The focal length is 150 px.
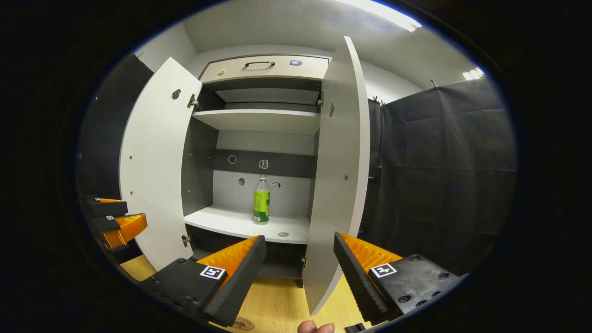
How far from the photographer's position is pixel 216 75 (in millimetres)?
393

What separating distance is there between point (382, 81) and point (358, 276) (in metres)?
1.99

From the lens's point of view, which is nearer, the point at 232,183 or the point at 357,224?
the point at 357,224

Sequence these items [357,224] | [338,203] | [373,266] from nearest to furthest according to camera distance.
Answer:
[373,266] < [357,224] < [338,203]

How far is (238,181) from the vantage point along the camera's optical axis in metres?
0.68

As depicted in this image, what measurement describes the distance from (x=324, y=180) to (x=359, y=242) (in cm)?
21.8

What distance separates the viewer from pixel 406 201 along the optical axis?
0.79 metres

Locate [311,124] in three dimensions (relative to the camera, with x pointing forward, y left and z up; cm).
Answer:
(53.1, -5.7, 19.4)

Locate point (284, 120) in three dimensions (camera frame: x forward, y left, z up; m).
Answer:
(0.506, 0.045, 0.201)

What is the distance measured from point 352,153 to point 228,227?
1.608 feet

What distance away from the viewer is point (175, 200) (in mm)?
368

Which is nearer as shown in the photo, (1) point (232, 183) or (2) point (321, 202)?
(2) point (321, 202)

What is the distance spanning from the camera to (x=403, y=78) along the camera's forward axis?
134.1 centimetres

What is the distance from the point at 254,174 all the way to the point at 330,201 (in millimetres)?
505

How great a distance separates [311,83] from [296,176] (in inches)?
18.53

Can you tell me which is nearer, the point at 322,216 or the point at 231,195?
the point at 322,216

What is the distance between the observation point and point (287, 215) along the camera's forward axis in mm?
692

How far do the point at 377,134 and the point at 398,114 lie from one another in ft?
0.91

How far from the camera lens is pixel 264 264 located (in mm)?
494

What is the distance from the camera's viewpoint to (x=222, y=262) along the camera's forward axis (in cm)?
8.1

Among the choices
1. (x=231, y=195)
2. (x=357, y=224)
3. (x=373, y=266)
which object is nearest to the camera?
(x=373, y=266)

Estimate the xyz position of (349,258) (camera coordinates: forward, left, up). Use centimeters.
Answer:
(8.9, -4.0, -7.6)

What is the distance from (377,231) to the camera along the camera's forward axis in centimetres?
97.0
